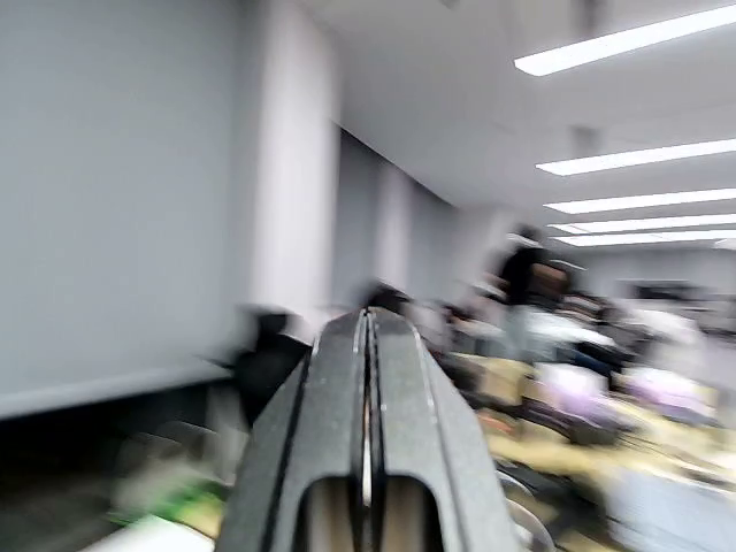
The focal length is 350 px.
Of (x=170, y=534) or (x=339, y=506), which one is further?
(x=170, y=534)

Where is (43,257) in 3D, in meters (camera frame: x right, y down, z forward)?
(-1.084, -0.137, 1.163)

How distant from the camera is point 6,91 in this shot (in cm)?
105.1

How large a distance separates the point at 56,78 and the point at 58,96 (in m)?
0.057

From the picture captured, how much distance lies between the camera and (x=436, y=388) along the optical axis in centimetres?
6.6

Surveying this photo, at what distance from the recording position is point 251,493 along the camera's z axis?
0.055 meters

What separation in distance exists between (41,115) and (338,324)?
5.301 feet

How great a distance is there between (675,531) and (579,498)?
0.160 meters

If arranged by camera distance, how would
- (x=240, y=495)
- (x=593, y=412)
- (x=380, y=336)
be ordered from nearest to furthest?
(x=240, y=495) < (x=380, y=336) < (x=593, y=412)

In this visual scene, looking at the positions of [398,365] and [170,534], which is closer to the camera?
[398,365]

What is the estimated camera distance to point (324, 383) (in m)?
0.067

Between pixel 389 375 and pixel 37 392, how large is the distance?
63.61 inches

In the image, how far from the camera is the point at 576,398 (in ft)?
3.373

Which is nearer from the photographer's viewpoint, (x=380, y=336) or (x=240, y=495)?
(x=240, y=495)

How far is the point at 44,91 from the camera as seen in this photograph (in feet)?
3.716

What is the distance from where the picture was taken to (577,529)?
25.18 inches

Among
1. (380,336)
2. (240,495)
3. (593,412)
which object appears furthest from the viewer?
(593,412)

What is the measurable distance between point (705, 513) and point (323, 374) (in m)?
0.988

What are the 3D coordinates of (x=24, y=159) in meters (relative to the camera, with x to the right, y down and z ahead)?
(-1.100, -0.446, 1.105)

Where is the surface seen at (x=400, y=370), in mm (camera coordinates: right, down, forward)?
(7, 14, 69)

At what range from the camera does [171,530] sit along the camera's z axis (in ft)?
2.031

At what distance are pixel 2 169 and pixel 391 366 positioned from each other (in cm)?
156.5

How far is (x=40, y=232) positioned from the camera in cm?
115.4
